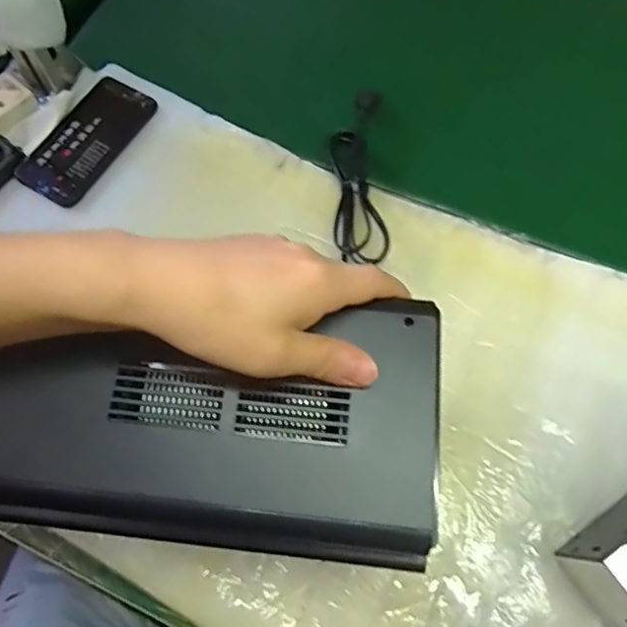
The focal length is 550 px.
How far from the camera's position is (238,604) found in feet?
1.42

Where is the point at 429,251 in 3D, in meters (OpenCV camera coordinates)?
(0.107, -0.058, 0.518)

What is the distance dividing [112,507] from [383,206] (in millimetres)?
371

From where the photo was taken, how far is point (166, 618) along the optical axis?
43.1 centimetres

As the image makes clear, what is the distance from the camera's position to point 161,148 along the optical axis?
568 mm

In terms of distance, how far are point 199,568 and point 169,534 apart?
0.19 metres

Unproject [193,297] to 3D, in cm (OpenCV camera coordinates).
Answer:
(-5.5, -0.8, 24.8)

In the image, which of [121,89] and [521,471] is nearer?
[521,471]

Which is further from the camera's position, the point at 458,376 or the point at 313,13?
the point at 313,13

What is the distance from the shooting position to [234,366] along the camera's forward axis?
25.6cm

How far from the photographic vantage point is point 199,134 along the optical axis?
569 millimetres

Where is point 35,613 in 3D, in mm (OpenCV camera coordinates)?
(-268, 289, 531)

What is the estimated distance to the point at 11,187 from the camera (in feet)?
1.80

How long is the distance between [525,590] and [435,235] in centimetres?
30.3

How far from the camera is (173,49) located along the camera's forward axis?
2.515 ft

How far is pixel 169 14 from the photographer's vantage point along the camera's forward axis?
74.4 centimetres

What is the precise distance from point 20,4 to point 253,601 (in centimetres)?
55.4

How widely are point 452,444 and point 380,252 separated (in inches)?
6.93

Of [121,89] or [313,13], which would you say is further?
[313,13]

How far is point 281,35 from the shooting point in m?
0.88

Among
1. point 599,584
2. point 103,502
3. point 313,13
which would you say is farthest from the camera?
point 313,13

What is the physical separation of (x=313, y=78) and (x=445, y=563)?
79.6cm

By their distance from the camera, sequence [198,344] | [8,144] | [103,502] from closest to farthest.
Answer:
[198,344], [103,502], [8,144]
